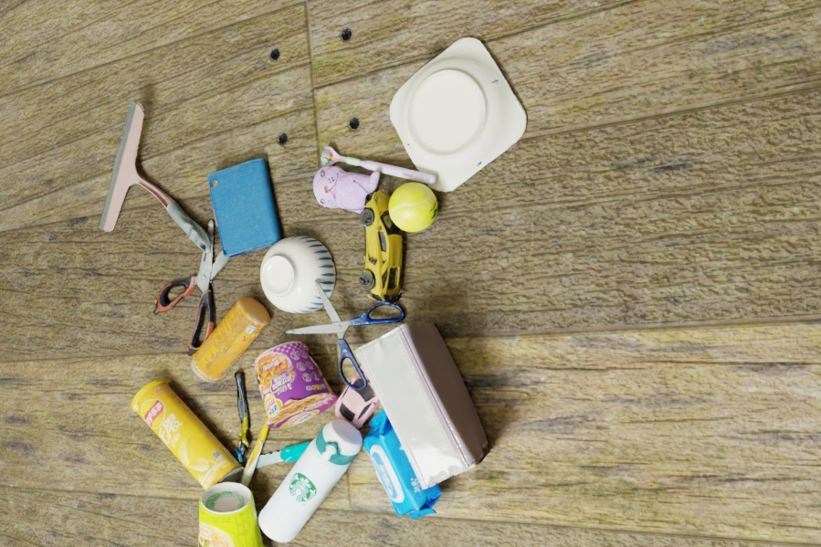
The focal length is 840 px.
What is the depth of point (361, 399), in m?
1.18
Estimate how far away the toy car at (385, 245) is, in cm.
114.3
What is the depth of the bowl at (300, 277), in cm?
123.0
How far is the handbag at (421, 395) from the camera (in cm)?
108.8
